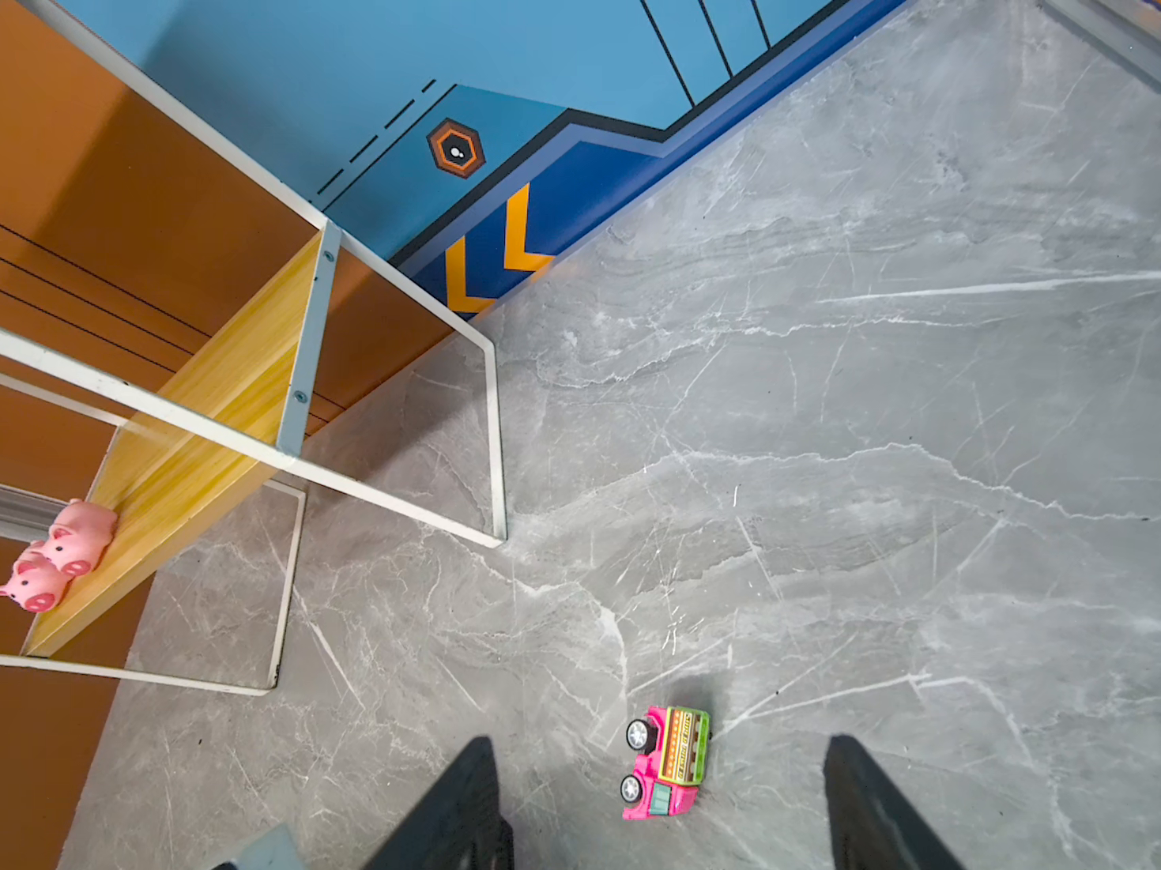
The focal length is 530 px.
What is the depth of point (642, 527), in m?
0.34
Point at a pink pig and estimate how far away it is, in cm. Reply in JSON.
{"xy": [85, 525], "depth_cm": 35.0}
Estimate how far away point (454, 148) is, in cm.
46.1
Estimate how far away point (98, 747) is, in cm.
62.5
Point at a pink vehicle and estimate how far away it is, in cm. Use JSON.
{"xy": [670, 736], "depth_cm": 25.2}
